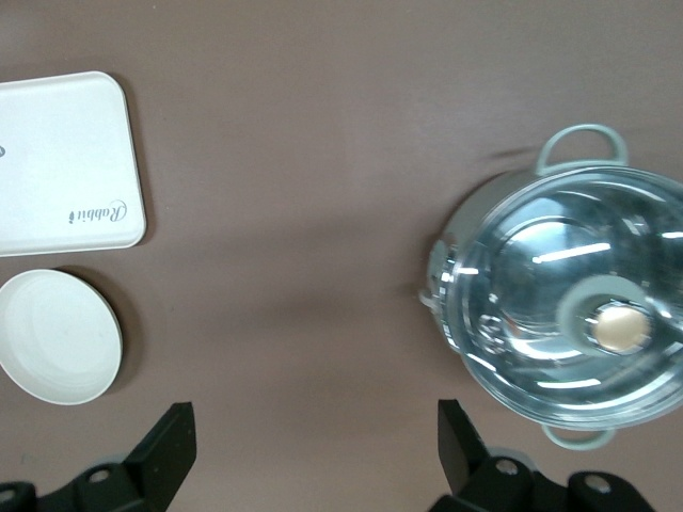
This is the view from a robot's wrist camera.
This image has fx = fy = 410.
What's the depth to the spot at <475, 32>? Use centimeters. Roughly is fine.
Approx. 45cm.

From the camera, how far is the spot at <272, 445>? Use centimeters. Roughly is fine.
Approx. 58cm.

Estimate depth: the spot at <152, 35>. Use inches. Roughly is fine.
Approx. 19in.

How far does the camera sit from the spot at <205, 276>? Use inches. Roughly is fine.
Approx. 21in.

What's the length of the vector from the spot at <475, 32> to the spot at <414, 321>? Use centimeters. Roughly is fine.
Approx. 34cm.

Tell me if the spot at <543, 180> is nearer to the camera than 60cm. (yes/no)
Yes.

